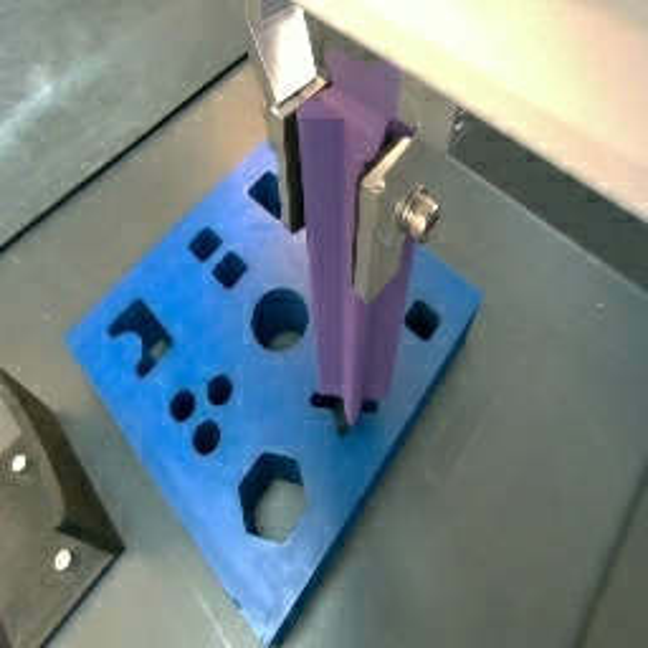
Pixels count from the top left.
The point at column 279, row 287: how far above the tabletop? roughly 4.8 cm
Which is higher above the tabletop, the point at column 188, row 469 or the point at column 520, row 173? the point at column 188, row 469
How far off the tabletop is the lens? roughly 29.4 cm
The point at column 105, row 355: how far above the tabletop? roughly 4.8 cm
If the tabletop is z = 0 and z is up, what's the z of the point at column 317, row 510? roughly 4.8 cm
